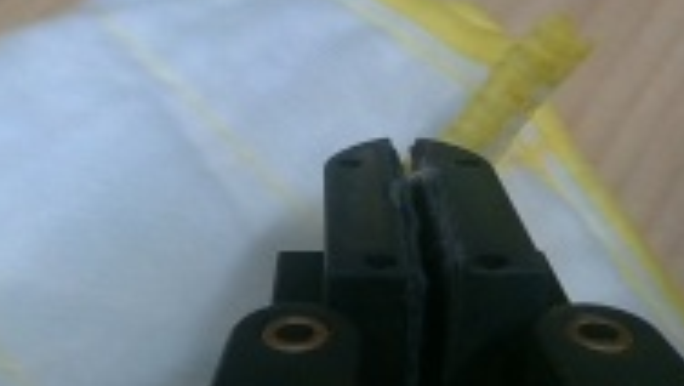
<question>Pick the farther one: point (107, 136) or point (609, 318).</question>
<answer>Point (107, 136).</answer>
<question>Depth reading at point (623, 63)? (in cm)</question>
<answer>15.5 centimeters.</answer>
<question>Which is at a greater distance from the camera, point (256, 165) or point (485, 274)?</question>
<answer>Point (256, 165).</answer>
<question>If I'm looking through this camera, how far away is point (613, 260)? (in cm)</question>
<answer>13.5 centimeters.</answer>
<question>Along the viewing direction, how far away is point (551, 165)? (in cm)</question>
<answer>14.3 centimeters.</answer>
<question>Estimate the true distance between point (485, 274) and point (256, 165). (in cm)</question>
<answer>7.4 centimeters.</answer>
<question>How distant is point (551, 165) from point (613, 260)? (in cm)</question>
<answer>2.0 centimeters.</answer>
